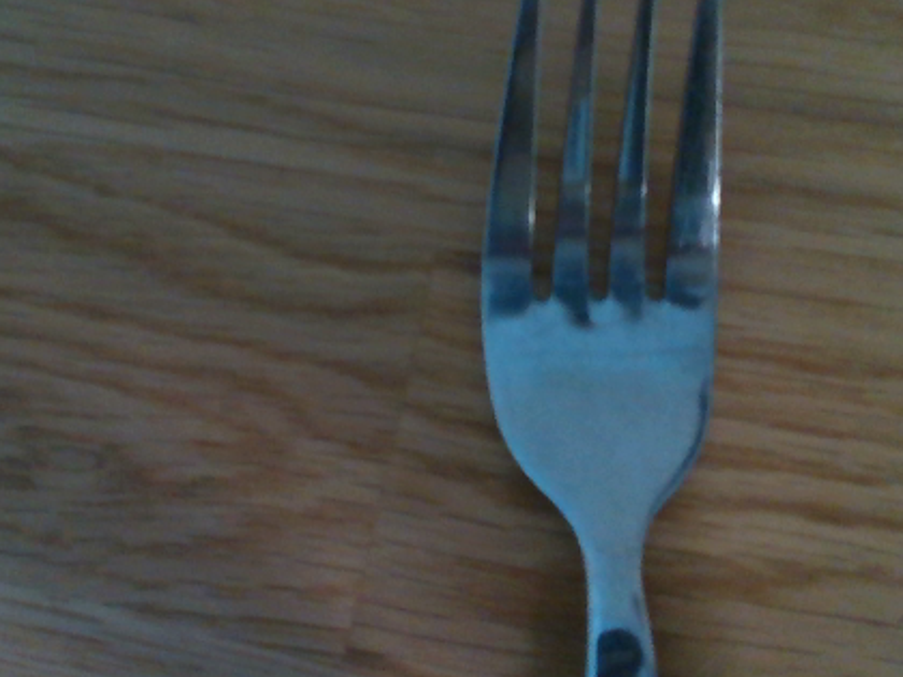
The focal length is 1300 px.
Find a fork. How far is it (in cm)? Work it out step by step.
Pixel: (603, 396)
Edge pixels: (485, 358), (713, 366)
Apparent size = √((713 − 485)² + (366 − 358)²) = 228 px
True size ≈ 2.6 cm
Depth = focal length × true size ÷ apparent size = 1300 × 2.6 ÷ 228 = 14.8 cm
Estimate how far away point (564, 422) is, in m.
0.148
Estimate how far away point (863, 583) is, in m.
0.151
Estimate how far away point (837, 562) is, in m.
0.152
